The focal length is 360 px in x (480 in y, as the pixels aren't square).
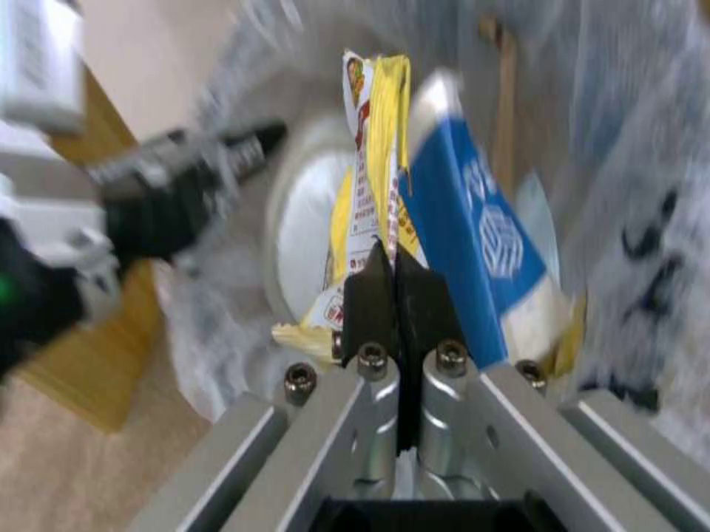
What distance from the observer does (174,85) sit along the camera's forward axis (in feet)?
3.002

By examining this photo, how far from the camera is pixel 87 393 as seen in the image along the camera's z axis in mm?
513

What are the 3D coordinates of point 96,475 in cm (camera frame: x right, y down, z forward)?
(-39.3, 23.9, 53.4)

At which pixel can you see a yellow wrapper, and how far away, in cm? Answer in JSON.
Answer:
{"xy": [377, 148], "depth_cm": 14.8}

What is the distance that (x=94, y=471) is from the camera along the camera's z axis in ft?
1.765

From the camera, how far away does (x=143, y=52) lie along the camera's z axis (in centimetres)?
86.3

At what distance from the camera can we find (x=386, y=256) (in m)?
0.137

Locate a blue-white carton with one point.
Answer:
(473, 244)

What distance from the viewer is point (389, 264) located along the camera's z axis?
13.4 centimetres

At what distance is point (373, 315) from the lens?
10.9 centimetres

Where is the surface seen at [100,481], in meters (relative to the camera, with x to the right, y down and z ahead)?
(-0.383, 0.243, 0.528)

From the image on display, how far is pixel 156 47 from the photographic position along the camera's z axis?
0.857m
